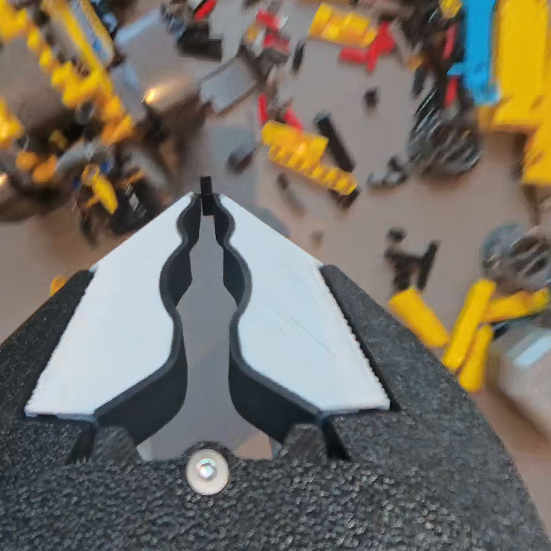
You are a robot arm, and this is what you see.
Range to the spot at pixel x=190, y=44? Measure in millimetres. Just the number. 204
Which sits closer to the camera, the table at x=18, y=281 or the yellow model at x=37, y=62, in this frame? yellow model
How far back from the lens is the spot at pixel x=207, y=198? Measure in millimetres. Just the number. 141
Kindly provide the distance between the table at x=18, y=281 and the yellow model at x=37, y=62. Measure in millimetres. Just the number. 149
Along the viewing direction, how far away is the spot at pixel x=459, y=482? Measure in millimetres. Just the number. 64
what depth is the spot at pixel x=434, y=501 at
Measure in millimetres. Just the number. 61
